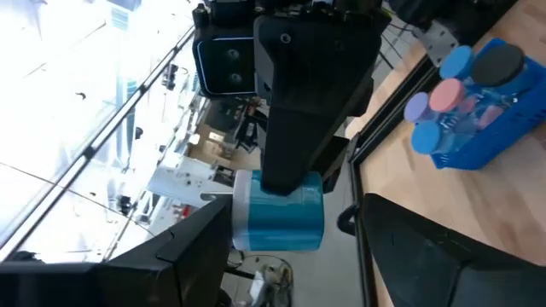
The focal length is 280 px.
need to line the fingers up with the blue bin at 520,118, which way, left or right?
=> Right.
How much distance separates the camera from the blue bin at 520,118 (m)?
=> 0.312 m.
